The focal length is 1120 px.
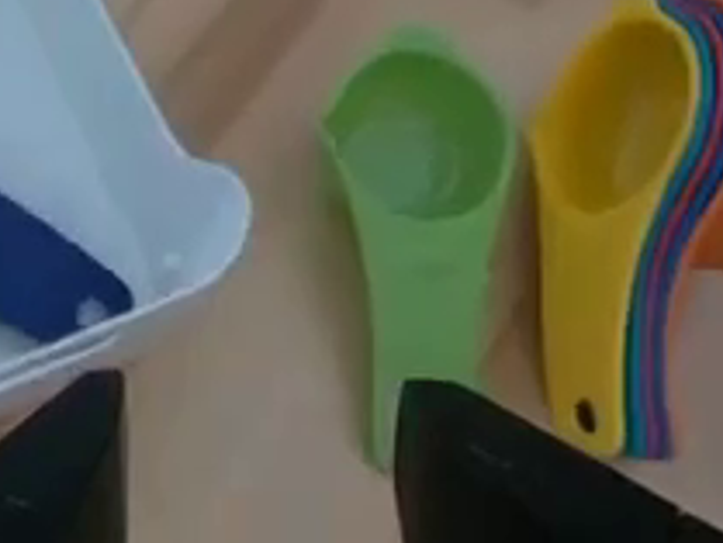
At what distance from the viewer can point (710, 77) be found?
0.33 meters

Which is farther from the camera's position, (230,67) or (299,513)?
(230,67)

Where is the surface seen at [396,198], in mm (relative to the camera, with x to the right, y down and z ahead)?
(9, -23, 362)

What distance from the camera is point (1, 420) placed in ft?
1.01

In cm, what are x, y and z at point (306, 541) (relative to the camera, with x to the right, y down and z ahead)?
(-1.7, 7.7, 32.6)

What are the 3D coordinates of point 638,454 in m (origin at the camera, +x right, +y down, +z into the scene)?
(0.079, 0.053, 0.346)

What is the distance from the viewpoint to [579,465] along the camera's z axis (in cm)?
9.0

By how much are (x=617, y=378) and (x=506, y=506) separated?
266 millimetres

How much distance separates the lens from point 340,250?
36.2 centimetres

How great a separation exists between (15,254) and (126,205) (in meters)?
0.04

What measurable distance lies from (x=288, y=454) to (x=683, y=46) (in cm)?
16.4

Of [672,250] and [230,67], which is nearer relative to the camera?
[672,250]

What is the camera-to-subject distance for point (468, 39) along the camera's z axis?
410 millimetres

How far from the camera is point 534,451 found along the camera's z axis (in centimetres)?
9.1

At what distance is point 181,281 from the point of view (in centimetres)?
32.0

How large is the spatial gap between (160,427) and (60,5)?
0.13 metres

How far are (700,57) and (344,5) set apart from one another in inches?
4.87

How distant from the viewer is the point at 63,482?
0.08m

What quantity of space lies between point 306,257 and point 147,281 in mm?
53

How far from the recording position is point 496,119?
36.2 centimetres
